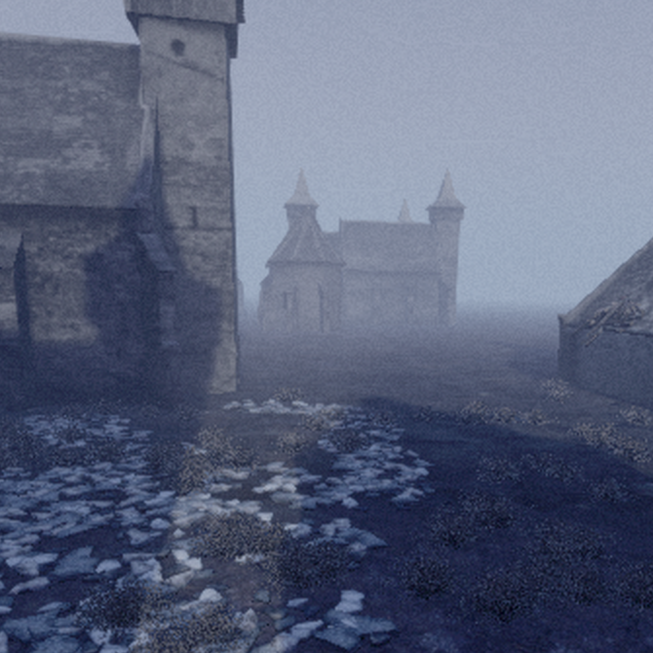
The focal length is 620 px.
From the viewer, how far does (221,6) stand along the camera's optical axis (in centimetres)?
2531

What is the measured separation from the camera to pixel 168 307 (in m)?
22.6

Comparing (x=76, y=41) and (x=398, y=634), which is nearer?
(x=398, y=634)

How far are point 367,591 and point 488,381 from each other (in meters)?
23.1

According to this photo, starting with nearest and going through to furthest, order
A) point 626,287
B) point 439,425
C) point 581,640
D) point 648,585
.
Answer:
point 581,640 → point 648,585 → point 439,425 → point 626,287

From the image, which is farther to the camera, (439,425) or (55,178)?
(55,178)

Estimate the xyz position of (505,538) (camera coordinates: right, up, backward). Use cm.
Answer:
(317, -376, -1030)

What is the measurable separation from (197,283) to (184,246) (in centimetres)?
148

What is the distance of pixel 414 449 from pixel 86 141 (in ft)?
54.2

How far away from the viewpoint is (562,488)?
43.1 feet

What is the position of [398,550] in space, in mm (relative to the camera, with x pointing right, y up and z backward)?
(1217, -3771, -9894)

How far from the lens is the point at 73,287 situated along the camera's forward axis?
23402 mm

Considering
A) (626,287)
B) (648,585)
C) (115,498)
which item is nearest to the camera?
(648,585)

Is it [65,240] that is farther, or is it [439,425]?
[65,240]

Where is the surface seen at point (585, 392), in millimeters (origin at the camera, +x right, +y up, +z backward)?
(11633, -3035, -26744)

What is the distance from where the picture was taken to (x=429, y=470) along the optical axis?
14619 millimetres

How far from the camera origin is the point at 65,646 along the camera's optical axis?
7142 mm

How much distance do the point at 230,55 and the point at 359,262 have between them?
178 ft

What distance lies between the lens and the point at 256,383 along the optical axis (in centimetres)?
2932

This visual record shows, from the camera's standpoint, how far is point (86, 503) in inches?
488

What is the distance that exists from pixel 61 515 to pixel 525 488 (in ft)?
31.0

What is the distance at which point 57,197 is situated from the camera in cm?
2293

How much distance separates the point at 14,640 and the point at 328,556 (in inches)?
163
